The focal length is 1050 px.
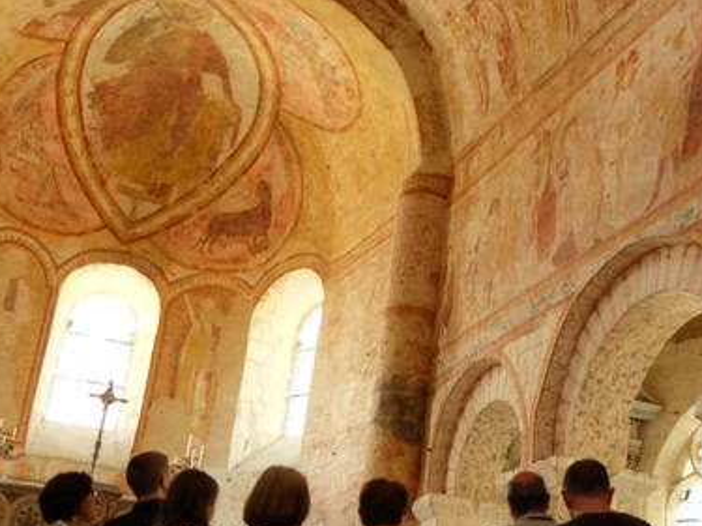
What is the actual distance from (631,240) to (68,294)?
1086 centimetres

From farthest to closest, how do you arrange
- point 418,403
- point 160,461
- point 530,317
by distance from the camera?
point 418,403
point 530,317
point 160,461

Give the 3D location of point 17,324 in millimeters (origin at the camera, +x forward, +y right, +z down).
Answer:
(16472, -5144, 952)

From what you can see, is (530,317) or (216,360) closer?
(530,317)

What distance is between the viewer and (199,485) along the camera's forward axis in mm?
3653

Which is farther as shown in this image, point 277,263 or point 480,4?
point 277,263

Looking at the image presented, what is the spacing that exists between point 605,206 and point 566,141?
4.55 ft

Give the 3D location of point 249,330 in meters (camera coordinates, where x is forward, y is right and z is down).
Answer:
(17.57, -1.68, 1.12)

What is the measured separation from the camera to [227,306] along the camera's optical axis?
17684 millimetres

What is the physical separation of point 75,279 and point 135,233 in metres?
1.23

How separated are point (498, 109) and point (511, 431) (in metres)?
3.91

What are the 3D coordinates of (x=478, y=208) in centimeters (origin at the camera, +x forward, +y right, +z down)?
(1289, 157, -67)

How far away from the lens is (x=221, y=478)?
16579 millimetres

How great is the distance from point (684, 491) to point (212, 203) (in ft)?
29.0

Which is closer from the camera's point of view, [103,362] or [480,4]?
[480,4]

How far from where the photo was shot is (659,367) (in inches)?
565

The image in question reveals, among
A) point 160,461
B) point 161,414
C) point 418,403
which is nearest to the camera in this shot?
point 160,461

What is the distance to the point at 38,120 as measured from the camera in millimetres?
16948

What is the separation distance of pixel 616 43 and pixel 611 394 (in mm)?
3447

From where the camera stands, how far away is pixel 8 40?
15.6m

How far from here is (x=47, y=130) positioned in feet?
56.2

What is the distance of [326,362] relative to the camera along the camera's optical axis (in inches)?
635

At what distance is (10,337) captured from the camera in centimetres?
1634
